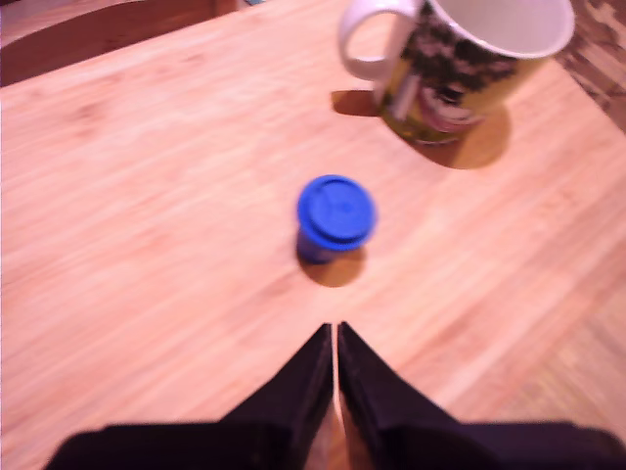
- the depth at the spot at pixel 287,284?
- 22.6 centimetres
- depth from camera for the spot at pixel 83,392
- 18.5 centimetres
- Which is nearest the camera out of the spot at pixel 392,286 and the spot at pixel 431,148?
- The spot at pixel 392,286
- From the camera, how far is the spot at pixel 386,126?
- 28.6 centimetres
